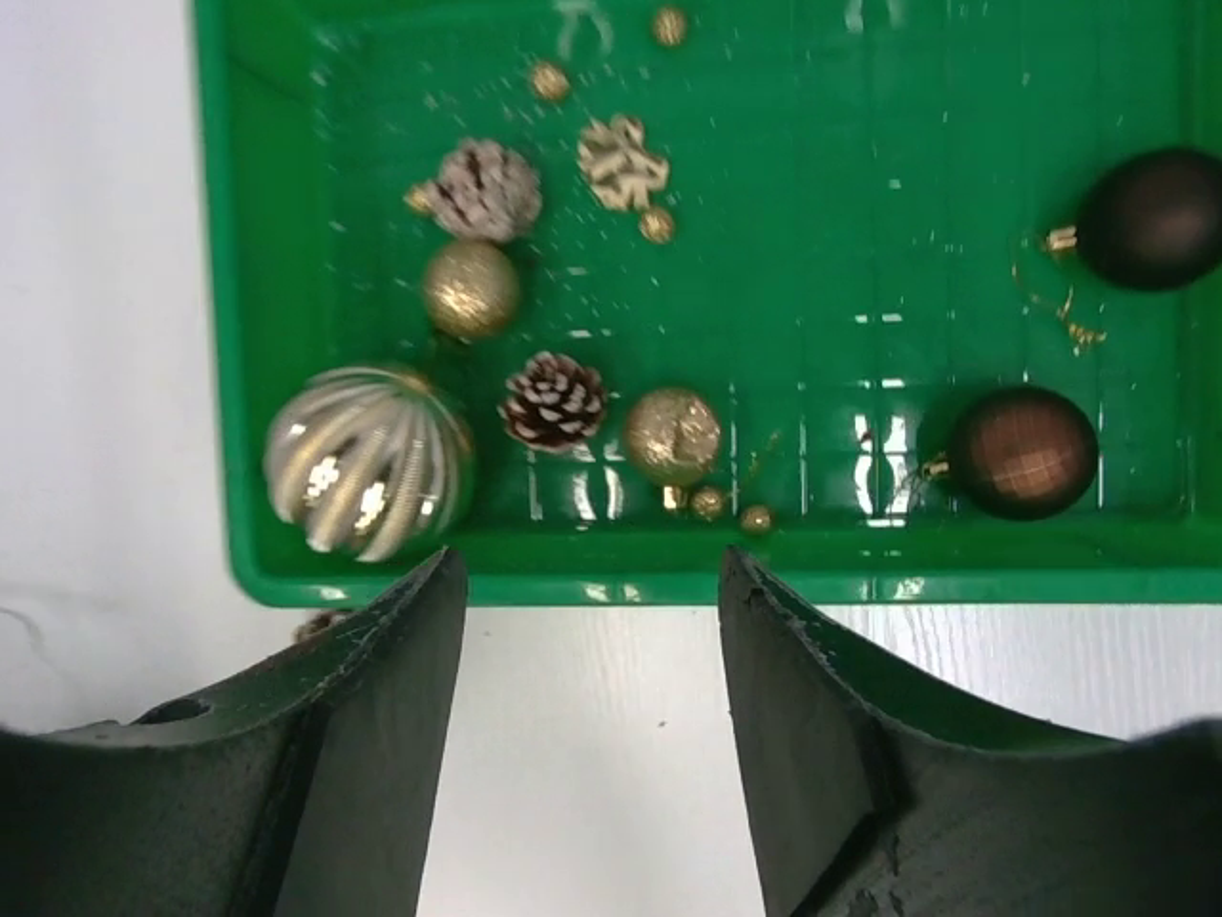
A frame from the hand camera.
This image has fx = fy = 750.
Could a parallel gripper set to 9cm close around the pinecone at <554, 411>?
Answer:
yes
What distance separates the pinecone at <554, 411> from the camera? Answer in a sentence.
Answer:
The estimated depth of the pinecone at <554, 411> from the camera is 27.3cm.
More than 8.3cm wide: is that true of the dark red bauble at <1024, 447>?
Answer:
no
